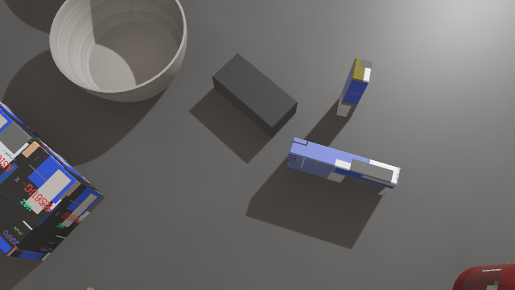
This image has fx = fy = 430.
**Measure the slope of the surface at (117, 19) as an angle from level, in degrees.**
65

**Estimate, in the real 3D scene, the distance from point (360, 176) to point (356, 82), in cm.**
6.4

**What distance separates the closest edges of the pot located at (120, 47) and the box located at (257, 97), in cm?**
2.6

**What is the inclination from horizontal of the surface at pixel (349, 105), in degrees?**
90

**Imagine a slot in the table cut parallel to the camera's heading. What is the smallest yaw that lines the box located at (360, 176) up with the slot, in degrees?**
70

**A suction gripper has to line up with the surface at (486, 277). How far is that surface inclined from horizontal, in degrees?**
90

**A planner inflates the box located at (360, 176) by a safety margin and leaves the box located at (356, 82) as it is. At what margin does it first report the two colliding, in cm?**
4.0

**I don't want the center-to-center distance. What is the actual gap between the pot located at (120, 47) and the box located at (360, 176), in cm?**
10.3

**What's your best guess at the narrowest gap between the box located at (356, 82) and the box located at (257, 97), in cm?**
3.2

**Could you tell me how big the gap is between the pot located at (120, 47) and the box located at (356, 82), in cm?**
12.3

